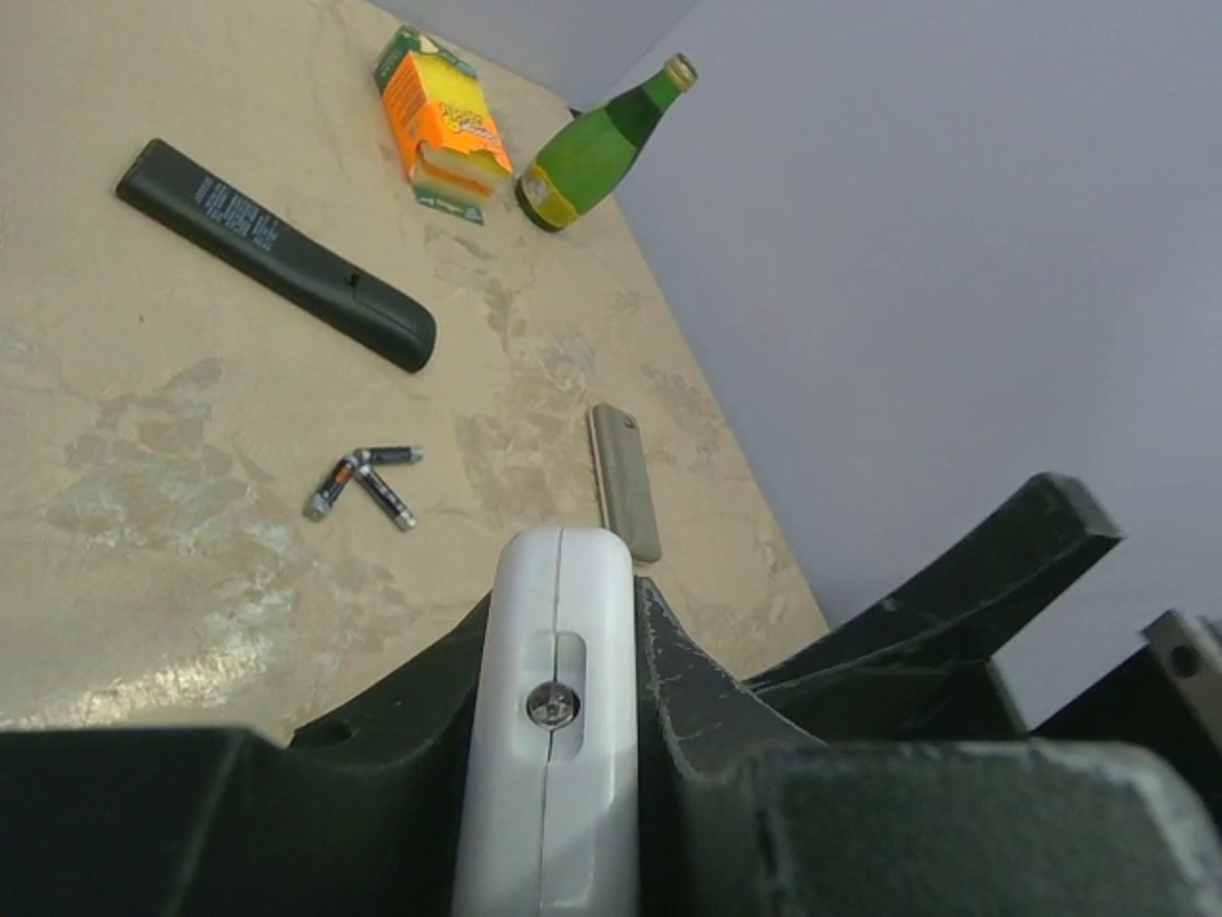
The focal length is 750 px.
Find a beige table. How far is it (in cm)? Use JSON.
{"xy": [172, 478], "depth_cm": 33.1}
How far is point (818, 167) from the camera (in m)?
0.76
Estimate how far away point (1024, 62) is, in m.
0.65
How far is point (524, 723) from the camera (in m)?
0.07
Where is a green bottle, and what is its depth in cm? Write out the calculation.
Position in the image: (602, 163)
Endpoints: (530, 216), (687, 60)
Apparent size = √((687 − 530)² + (216 − 60)²) = 221 px
Actual size ≈ 18.5 cm
Distance from the camera = focal length × actual size / apparent size = 750 × 18.5 / 221 = 62.8 cm
